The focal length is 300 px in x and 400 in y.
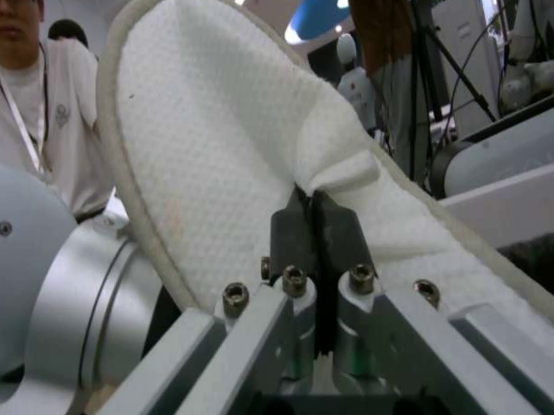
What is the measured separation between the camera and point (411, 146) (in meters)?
1.57

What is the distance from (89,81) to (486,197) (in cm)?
112.5

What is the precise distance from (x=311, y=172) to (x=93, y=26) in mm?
5058

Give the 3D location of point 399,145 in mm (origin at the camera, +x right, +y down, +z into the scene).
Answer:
(672, -255, 1587)

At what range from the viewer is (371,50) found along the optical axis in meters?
1.57

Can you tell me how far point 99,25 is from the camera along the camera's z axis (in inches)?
164.32

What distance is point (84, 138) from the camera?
1.00m

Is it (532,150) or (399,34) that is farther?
(399,34)

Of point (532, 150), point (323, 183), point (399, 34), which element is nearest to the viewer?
point (323, 183)

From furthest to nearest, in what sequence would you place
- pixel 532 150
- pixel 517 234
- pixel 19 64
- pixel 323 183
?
pixel 19 64, pixel 532 150, pixel 517 234, pixel 323 183

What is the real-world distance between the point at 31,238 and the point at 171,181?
3.41 inches

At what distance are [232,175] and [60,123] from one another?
1097 millimetres

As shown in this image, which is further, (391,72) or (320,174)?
(391,72)

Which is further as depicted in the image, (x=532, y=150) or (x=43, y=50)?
(x=43, y=50)

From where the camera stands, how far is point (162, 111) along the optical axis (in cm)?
14.4

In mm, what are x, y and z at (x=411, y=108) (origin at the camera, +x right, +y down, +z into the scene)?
(717, -393, 1530)

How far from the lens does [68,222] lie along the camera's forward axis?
0.17 meters

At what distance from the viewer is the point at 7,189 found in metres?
0.16

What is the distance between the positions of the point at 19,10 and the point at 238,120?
3.555 feet

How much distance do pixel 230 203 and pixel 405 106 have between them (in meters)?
1.63

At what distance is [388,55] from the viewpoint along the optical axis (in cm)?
153.3

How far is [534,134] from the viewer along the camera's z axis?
631 mm

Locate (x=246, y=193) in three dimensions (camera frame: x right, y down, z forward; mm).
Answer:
(-14, -5, 139)
